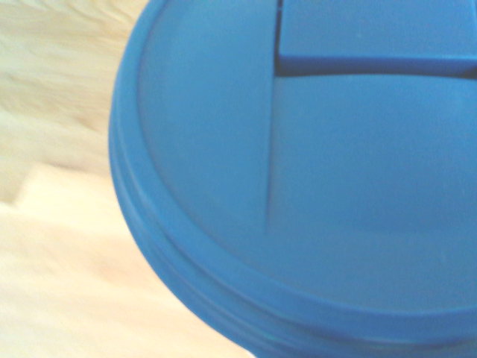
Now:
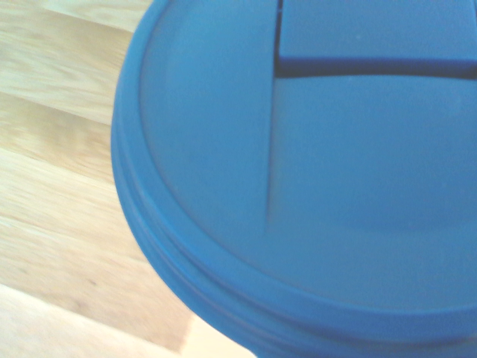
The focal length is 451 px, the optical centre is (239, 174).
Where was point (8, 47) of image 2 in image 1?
out of view
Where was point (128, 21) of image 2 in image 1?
out of view
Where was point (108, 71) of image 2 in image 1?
out of view
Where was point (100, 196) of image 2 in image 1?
out of view
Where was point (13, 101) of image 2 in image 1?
out of view
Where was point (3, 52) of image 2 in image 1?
out of view
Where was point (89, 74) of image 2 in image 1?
out of view
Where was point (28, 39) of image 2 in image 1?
out of view
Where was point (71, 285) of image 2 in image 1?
out of view
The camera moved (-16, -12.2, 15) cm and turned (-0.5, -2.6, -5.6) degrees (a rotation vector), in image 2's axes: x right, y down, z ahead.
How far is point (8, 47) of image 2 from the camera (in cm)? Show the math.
In image 1: out of view, so can't triangulate
Depth: about 42.8 cm
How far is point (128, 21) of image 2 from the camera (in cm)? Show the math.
In image 1: out of view, so can't triangulate
Depth: about 44.4 cm
